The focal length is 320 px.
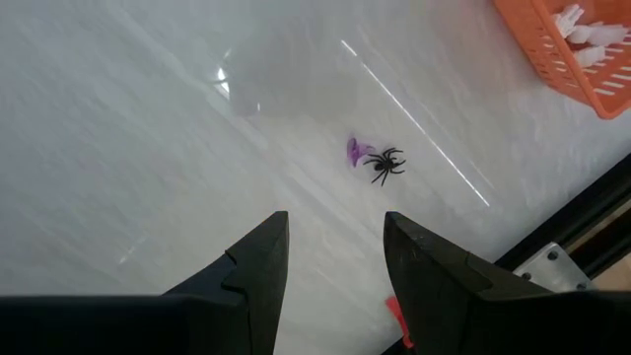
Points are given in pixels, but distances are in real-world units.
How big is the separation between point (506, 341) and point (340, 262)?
253 mm

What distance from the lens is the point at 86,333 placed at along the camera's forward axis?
0.114ft

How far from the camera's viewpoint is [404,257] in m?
0.089

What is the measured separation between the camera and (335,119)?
0.832 ft

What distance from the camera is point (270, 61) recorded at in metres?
0.235

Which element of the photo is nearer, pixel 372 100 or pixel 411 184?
pixel 372 100

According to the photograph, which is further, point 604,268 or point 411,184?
point 604,268

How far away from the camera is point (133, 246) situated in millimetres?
278

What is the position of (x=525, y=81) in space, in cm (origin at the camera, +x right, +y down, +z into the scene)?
(16.8, -7.5, 25.4)

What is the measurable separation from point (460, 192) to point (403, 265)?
0.725 ft

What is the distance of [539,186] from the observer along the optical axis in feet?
0.946

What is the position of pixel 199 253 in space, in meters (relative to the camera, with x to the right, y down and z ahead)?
(-0.100, 0.068, 0.286)

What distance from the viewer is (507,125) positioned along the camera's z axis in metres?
0.266

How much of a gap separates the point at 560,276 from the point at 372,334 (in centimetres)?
18.7

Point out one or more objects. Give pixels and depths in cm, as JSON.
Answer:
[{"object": "purple trinket", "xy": [357, 151], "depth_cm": 26.3}, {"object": "black spider", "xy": [384, 165], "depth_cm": 26.9}]

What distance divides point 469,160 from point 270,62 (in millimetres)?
182

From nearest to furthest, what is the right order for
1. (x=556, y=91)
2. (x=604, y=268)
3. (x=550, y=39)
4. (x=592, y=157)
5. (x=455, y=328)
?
(x=455, y=328) < (x=550, y=39) < (x=556, y=91) < (x=592, y=157) < (x=604, y=268)

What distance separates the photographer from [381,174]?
0.892 ft
